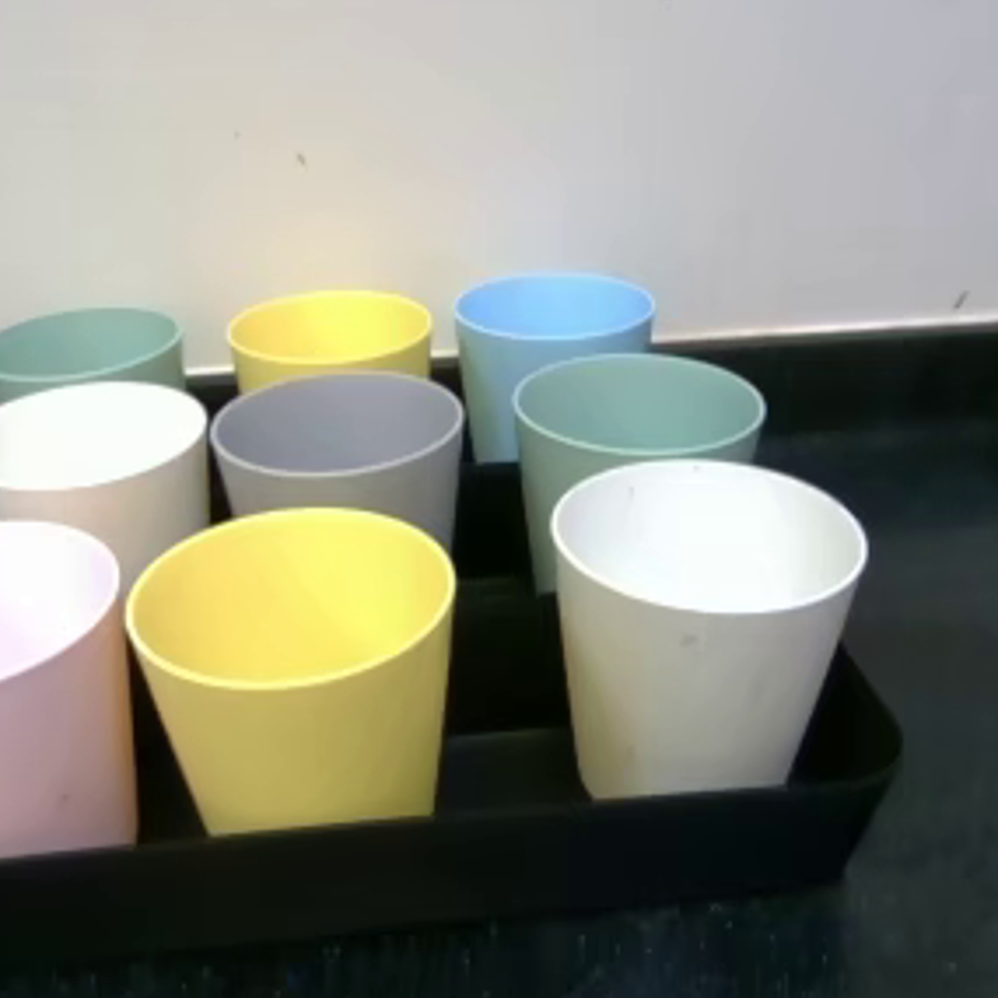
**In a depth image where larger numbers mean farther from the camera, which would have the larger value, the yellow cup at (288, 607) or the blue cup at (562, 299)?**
the blue cup

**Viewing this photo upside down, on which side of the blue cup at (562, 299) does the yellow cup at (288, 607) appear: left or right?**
right

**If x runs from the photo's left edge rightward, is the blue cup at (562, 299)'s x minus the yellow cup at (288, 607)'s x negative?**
no

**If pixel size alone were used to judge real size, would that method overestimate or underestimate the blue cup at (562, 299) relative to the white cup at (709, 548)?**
underestimate

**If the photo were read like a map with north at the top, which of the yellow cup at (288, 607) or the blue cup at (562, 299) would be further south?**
the yellow cup

